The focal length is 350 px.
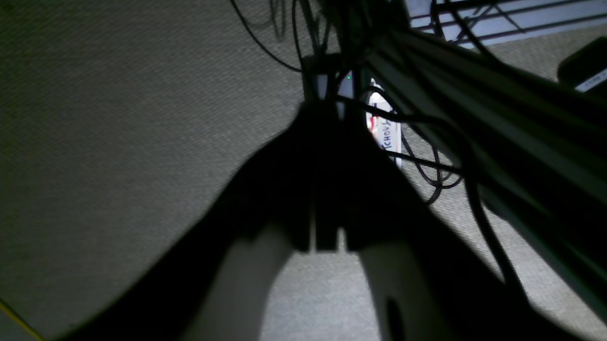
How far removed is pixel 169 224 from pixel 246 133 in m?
0.261

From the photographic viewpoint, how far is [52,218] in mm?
728

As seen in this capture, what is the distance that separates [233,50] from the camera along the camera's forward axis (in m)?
0.576

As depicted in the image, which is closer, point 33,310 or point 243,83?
point 243,83

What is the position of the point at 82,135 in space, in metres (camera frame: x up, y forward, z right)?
(0.064, 0.647, -0.391)

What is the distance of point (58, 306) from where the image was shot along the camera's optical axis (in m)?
0.837

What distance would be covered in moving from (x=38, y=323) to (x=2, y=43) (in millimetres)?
643

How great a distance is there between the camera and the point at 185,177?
2.248 feet

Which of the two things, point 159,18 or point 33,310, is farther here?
point 33,310

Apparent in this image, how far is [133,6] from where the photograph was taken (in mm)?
547

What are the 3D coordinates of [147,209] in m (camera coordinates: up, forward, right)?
(-0.076, 0.718, -0.307)

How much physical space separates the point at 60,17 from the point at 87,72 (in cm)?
8.7

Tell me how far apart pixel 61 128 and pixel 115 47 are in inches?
7.38

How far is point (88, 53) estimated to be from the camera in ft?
1.907

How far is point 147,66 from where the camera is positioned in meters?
0.590

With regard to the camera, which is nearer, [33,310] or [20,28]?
[20,28]

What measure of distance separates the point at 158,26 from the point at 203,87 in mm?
114

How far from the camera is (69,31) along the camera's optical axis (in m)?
0.566

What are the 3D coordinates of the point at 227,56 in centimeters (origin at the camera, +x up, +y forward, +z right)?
(18.8, 58.1, -12.4)

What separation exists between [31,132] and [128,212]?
0.214 metres

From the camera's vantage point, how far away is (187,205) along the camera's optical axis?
714 mm
